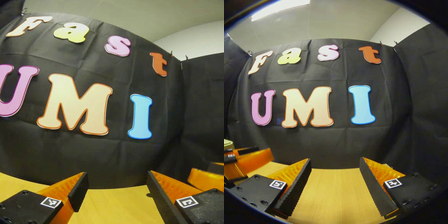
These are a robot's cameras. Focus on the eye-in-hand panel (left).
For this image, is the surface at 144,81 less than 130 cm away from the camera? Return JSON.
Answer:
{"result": true}
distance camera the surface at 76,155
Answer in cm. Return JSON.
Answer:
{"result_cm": 51.4}
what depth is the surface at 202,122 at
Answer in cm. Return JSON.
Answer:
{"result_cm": 66.5}
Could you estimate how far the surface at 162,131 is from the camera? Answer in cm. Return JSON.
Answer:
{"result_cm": 70.9}
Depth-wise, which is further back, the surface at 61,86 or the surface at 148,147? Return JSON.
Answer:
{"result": "surface at 148,147"}
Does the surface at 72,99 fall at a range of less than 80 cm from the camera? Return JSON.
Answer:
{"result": true}
